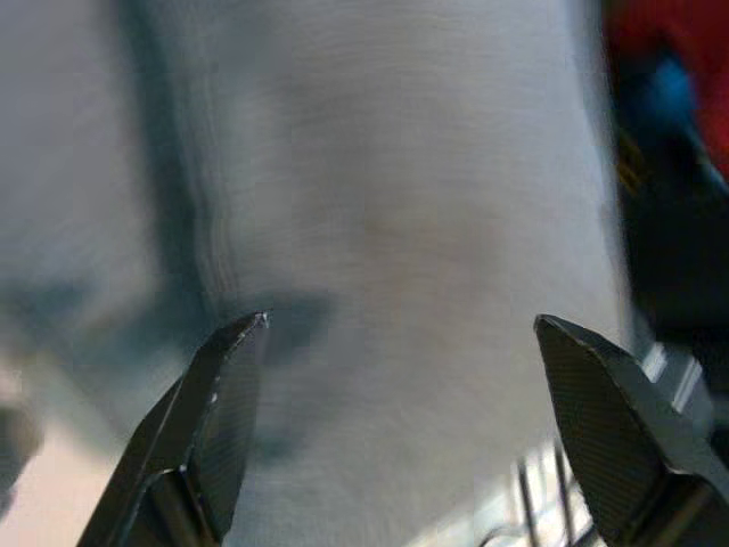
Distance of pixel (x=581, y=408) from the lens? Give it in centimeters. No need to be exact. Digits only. 9
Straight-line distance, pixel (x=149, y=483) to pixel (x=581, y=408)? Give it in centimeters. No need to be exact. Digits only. 8
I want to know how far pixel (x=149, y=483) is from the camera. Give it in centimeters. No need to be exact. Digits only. 6
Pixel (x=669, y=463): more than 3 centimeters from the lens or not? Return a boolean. true
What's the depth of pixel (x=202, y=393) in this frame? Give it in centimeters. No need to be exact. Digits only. 8
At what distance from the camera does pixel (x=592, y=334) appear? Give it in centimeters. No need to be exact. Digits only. 10
